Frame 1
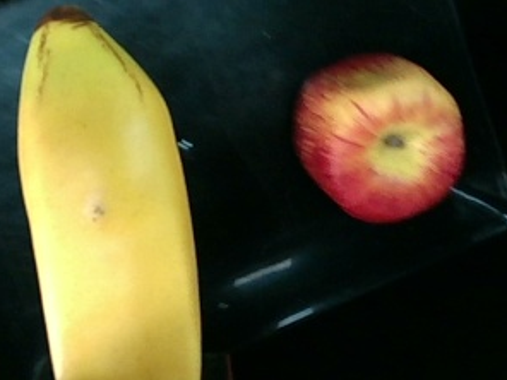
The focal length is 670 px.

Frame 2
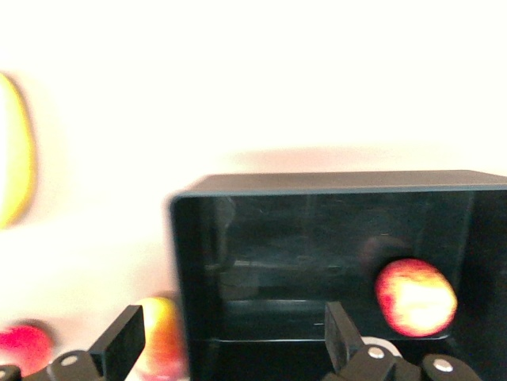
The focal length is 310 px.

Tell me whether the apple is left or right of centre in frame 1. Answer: Right
